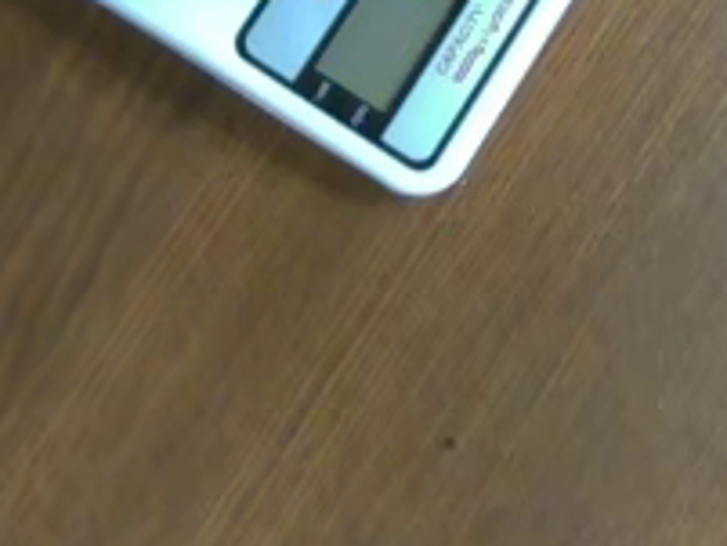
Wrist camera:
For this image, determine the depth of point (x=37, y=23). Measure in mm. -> 300 millimeters.
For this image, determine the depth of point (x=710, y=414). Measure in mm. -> 292 millimeters.
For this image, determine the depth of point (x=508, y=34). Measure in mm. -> 281 millimeters.
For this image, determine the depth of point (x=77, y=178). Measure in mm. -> 298 millimeters.
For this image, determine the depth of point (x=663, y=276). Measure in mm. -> 294 millimeters.
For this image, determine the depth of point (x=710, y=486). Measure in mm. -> 292 millimeters.
